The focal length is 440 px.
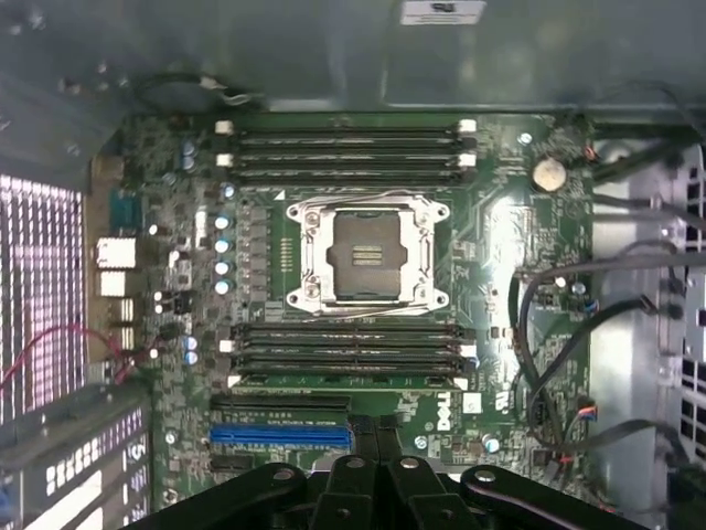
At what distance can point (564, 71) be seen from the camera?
0.22m

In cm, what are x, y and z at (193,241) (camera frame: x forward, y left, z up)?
(28.3, 10.4, 1.9)

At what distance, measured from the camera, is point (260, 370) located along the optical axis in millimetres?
279

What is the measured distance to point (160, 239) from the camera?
0.931 feet

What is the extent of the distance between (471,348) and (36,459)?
231 mm

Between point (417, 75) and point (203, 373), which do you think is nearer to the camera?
point (417, 75)

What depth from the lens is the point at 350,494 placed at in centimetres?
9.0

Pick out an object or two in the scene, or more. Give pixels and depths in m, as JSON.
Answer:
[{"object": "open processor socket", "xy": [366, 254], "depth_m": 0.276}]

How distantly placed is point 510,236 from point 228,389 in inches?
8.12

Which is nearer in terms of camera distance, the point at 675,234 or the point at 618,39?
the point at 618,39

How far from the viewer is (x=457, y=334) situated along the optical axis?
0.902 feet

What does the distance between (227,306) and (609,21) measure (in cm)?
24.7

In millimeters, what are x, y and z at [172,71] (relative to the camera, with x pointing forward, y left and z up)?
(221, 92, 102)

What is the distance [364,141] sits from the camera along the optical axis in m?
0.28

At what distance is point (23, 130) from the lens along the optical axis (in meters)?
0.18

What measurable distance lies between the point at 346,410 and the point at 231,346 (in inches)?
3.27

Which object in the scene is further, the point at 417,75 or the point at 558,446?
the point at 558,446

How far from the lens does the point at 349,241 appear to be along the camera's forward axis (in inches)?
10.87
